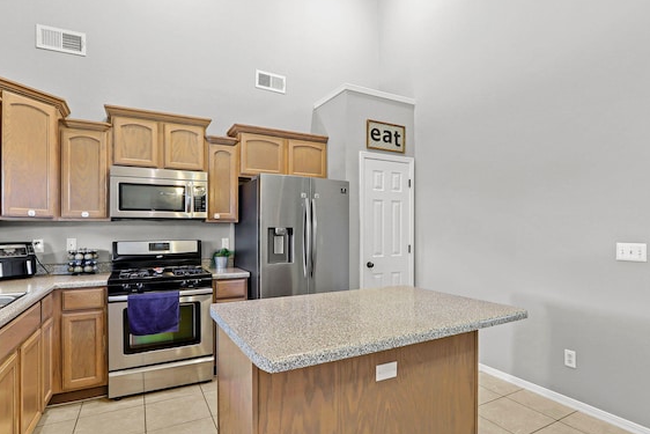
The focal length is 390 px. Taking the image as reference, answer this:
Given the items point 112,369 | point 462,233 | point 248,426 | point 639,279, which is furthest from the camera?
point 462,233

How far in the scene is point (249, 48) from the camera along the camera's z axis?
444 cm

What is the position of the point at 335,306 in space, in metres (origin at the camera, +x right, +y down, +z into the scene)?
(0.06, 0.46, 2.03)

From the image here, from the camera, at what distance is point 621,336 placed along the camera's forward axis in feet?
8.31

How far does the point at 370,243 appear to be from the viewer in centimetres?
407

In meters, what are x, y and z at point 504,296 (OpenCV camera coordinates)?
(1.56, 0.69, 3.32)

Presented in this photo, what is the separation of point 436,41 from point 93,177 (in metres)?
3.56

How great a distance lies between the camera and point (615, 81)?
8.45 feet

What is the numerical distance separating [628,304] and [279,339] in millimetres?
2413

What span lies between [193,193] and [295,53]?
7.22ft

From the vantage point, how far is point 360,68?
5070 mm

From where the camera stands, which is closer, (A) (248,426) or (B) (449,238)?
(A) (248,426)

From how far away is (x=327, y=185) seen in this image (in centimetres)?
382

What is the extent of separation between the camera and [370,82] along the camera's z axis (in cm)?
513

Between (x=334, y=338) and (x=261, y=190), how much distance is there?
7.47 ft

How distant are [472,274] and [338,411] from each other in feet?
8.07

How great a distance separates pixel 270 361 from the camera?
1.23 meters

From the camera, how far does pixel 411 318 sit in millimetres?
1739

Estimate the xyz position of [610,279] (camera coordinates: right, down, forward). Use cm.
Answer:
(195, 43, 259)

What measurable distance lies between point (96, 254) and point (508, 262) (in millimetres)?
3614

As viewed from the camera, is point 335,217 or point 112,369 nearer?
point 112,369

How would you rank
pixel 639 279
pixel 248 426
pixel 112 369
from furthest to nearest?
pixel 112 369 > pixel 639 279 > pixel 248 426

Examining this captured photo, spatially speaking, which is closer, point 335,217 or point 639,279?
point 639,279
